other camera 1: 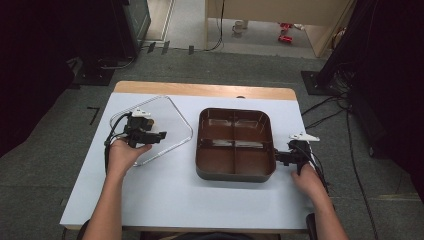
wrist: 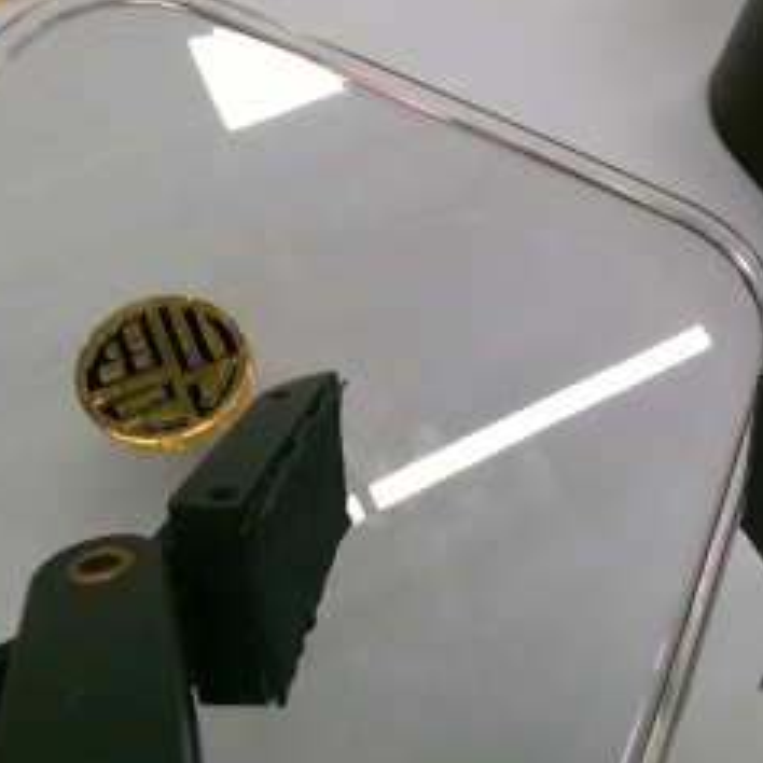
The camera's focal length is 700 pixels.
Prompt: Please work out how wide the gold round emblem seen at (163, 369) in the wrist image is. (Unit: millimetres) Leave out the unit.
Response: 32

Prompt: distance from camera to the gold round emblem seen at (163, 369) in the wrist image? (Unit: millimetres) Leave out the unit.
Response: 138

